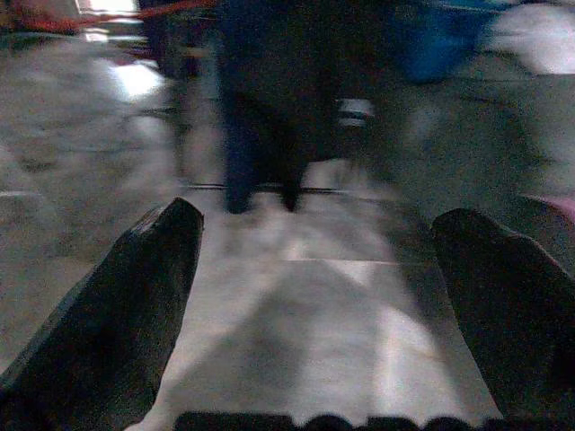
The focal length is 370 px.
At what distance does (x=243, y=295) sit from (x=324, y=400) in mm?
300

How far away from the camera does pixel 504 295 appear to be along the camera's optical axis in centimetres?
7.3

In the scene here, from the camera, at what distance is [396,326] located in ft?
2.828

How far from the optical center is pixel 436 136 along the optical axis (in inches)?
36.85

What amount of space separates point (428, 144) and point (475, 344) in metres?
0.964

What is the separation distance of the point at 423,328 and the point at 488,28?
71.9 cm

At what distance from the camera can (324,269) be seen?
3.212 ft

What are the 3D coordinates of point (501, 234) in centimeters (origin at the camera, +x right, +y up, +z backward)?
(4.6, -0.5, -7.8)

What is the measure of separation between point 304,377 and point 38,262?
73.8 cm

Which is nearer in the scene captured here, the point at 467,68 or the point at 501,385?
the point at 501,385

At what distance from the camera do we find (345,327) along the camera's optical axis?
2.803 feet

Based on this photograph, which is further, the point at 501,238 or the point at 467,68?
the point at 467,68

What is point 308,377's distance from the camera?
0.769 m

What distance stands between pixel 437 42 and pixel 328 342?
2.483 ft

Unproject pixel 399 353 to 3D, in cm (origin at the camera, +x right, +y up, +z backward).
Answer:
(24.8, -31.7, -81.6)

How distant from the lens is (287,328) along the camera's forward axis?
0.843 meters

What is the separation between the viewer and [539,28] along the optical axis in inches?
31.75

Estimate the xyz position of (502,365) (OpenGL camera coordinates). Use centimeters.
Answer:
(4.4, -3.1, -7.4)

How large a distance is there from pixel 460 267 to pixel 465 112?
0.880 m

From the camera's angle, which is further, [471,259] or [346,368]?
[346,368]

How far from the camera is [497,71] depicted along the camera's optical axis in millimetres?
827
